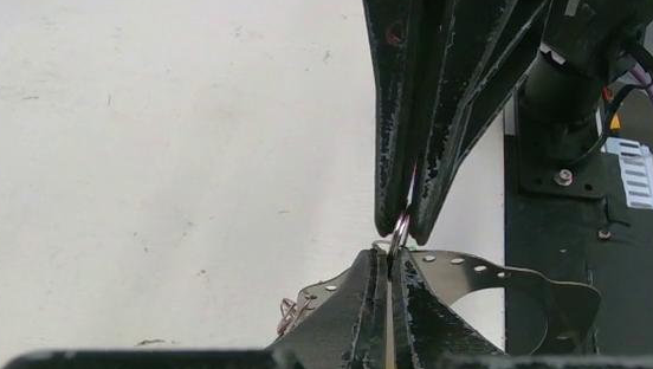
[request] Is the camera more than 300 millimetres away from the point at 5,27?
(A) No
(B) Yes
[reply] B
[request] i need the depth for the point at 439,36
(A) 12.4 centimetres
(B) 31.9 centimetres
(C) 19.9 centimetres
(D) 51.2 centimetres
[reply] A
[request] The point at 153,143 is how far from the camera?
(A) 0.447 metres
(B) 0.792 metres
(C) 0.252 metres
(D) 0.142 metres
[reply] A
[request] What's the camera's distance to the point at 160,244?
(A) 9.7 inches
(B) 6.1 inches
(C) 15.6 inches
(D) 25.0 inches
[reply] C
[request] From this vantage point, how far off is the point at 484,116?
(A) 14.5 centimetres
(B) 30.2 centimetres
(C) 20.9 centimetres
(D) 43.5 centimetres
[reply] A
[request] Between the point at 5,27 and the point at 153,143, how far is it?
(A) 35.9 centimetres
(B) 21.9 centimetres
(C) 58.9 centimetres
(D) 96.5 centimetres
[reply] B
